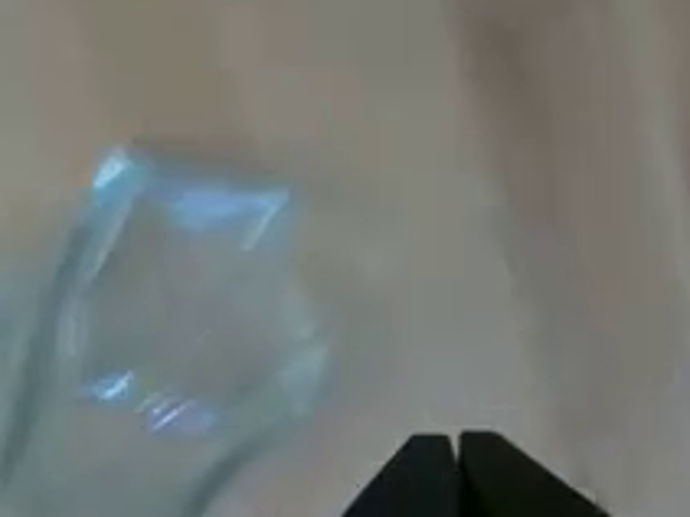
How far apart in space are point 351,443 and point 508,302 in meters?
0.045

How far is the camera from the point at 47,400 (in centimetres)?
21.9

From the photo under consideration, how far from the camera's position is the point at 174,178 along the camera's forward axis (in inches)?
8.08

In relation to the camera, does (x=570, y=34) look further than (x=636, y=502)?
No

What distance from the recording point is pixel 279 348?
0.216 metres

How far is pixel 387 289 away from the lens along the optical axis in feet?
0.698

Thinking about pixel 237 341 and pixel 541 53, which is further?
pixel 541 53

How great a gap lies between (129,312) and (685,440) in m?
0.152

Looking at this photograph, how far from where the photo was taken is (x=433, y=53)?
0.654ft

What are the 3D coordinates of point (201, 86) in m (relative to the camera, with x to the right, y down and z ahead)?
(-0.027, -0.032, 0.200)

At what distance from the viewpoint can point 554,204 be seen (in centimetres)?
25.5

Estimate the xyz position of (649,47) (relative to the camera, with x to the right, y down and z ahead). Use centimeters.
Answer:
(7.0, -4.8, 24.4)

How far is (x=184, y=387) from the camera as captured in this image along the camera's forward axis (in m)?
0.218

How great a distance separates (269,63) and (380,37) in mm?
21

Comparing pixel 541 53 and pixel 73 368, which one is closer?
pixel 73 368

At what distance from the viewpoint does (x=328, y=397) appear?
0.220 m

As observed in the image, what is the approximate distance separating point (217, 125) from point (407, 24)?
4.0 cm

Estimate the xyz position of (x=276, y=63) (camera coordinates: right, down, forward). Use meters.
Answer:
(-0.013, -0.036, 0.199)

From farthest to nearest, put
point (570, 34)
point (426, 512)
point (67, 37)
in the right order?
point (570, 34) → point (67, 37) → point (426, 512)

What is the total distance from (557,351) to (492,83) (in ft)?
0.231

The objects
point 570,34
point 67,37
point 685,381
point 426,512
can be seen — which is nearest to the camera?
point 426,512

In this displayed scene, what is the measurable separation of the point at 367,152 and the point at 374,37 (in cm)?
2.1

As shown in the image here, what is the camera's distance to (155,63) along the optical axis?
199 mm
